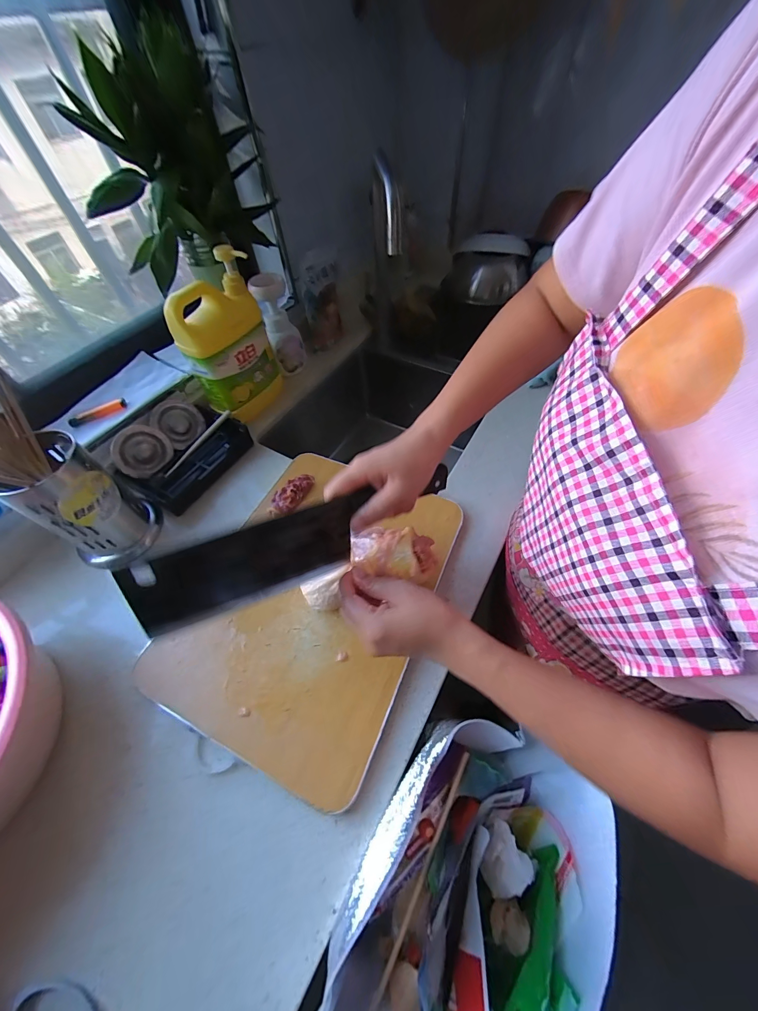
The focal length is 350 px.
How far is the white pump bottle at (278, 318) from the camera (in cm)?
66.4
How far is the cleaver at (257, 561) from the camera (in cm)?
31.9
